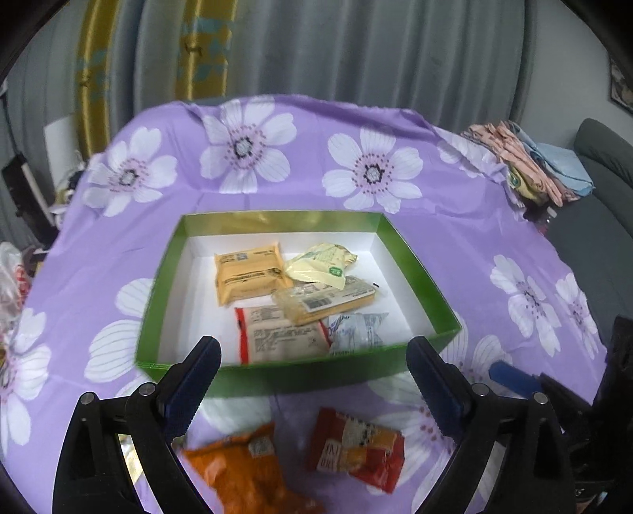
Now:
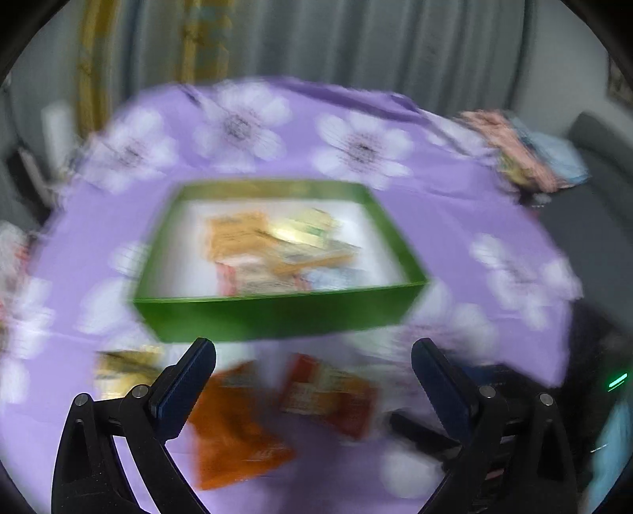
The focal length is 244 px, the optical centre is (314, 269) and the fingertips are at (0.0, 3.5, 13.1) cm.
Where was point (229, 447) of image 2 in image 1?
[252, 508]
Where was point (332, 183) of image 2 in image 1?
[348, 213]
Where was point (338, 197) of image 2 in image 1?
[354, 228]
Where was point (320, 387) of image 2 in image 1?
[349, 443]
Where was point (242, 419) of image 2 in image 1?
[272, 486]
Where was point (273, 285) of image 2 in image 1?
[292, 335]
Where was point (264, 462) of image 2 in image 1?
out of view
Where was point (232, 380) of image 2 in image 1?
[257, 446]
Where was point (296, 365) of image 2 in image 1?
[322, 419]
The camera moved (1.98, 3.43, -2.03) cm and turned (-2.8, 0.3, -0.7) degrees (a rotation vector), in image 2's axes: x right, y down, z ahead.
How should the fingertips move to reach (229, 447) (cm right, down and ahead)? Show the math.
Same point in image 1: (252, 508)
Lens distortion: too large to triangulate
Estimated depth ≈ 12.2 cm
Right of the camera ≈ -5.6 cm
Down from the camera ≈ 11.7 cm
Offset = (right, down, depth) - fingertips = (-5.6, 11.7, 12.2) - (0.0, 3.5, 13.1) = (-5.6, 8.2, -0.9) cm
Between the fingers? no
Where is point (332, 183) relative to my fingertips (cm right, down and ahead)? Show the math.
Same point in image 1: (348, 213)
Lens distortion: too large to triangulate
Estimated depth ≈ 33.2 cm
Right of the camera ≈ 2.6 cm
Down from the camera ≈ -12.3 cm
Offset = (right, down, depth) - fingertips = (2.6, -12.3, 33.2) - (0.0, 3.5, 13.1) = (2.6, -15.8, 20.1) cm
Between the fingers? no
